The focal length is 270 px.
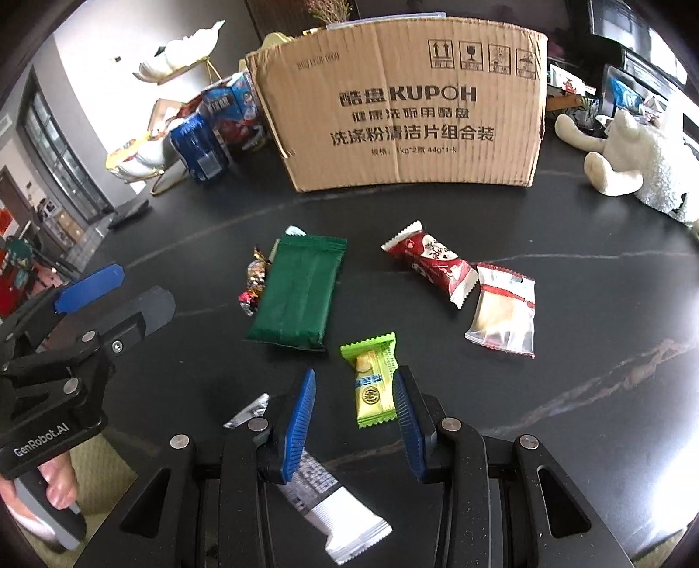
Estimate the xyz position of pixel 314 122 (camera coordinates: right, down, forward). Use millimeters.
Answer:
(-32, -143, 181)

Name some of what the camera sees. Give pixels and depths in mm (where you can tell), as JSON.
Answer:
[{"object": "green packet", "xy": [299, 292], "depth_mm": 174}, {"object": "lime-green candy", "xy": [371, 385], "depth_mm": 136}, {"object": "small foil candy", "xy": [253, 279], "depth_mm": 186}, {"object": "clear packet", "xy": [503, 312]}, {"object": "silver-white bar", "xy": [314, 493], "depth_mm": 105}, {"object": "red packet", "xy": [433, 260], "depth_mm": 159}]

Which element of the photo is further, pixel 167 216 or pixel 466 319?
pixel 167 216

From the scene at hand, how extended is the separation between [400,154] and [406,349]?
15.8 cm

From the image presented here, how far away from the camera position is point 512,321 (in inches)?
5.40

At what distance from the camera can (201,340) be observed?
0.189 metres

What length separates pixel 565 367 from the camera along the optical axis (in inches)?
4.80

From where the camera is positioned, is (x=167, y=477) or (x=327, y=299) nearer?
(x=167, y=477)

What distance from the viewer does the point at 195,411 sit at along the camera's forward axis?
0.157 meters

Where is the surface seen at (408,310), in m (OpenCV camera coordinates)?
(0.034, 0.006, 0.166)

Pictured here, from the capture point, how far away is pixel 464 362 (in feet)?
0.463

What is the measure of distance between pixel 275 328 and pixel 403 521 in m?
0.135

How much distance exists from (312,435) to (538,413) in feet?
0.421

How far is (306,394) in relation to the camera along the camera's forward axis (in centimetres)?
10.0

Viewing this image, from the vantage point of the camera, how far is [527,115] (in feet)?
0.451

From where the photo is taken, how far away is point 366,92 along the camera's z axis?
154 mm

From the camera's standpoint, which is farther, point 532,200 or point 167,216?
point 167,216

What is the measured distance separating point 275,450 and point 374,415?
7.2 cm
